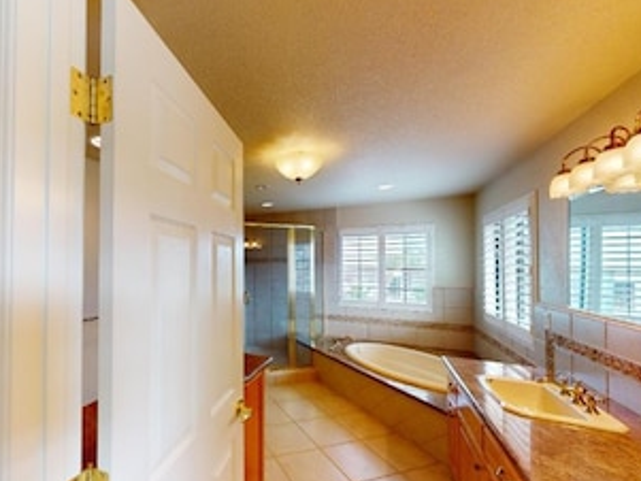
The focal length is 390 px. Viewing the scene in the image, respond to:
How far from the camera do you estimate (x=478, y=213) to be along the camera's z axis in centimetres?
457

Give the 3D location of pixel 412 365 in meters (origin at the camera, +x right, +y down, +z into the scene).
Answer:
(0.77, 1.29, 4.31)

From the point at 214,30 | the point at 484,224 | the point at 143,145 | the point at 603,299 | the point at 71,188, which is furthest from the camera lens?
the point at 484,224

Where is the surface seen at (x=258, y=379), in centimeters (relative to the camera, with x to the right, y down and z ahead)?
(-41, 80, 216)

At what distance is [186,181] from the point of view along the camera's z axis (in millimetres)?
932

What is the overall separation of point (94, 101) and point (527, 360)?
334cm

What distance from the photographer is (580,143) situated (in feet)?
8.32

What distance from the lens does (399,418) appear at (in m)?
3.24

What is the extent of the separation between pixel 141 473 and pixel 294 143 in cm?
228

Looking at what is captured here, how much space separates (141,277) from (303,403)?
11.1 feet

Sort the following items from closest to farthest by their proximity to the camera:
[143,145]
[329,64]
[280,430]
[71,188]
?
[71,188], [143,145], [329,64], [280,430]

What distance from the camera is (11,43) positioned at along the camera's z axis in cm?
50

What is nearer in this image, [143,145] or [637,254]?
[143,145]

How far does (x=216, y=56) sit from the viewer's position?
5.17 feet

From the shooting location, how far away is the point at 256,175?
135 inches

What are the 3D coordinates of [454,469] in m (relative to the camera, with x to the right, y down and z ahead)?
(0.68, 1.34, 2.48)

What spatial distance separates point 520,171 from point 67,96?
11.0 feet

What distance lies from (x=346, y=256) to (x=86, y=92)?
4493 mm

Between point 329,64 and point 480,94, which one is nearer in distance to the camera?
point 329,64

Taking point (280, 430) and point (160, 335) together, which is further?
point (280, 430)

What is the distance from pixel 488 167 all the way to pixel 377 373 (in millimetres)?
1956

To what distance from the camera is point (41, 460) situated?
1.65 feet

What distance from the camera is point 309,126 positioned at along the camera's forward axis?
7.96 ft
